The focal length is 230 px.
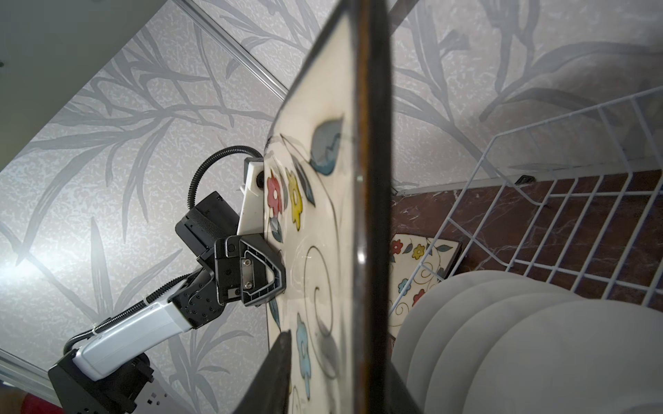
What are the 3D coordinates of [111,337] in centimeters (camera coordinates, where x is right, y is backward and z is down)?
(-30.0, -33.1, 17.1)

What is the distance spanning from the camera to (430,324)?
20.0 centimetres

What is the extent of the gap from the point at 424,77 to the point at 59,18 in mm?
833

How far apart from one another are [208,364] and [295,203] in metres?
0.853

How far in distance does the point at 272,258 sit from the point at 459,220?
0.466m

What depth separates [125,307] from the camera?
0.690 meters

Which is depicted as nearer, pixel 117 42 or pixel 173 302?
pixel 173 302

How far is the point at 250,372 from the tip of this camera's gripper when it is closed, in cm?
86.4

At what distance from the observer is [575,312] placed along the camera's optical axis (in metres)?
0.154

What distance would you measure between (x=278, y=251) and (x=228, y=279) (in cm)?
7.7

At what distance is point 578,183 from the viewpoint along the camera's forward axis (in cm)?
35.6

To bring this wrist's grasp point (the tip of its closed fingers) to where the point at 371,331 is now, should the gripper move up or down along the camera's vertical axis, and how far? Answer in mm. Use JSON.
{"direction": "up", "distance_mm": 26}

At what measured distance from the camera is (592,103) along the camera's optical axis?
12.43 inches

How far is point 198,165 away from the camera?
2.424ft

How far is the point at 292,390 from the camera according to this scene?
132 mm

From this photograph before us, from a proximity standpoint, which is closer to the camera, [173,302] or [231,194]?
[173,302]

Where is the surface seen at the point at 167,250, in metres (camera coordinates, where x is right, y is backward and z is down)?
(-0.478, -0.717, 0.120)

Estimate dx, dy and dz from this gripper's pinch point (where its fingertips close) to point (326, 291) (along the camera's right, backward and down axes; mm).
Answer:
(2, 9, -22)

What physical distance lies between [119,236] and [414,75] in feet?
2.845

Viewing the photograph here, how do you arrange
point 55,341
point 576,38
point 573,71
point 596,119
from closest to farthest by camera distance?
1. point 576,38
2. point 573,71
3. point 596,119
4. point 55,341

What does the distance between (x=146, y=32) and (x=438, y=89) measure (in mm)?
842

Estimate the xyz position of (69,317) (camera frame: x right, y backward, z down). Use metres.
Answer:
(-0.714, -0.655, 0.287)

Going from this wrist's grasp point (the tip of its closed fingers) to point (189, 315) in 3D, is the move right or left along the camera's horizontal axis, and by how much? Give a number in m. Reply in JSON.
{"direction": "left", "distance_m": 0.183}

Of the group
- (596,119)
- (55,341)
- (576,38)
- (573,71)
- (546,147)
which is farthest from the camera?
(55,341)

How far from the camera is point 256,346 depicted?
2.584ft

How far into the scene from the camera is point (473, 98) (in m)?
0.414

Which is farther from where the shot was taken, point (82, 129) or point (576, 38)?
point (82, 129)
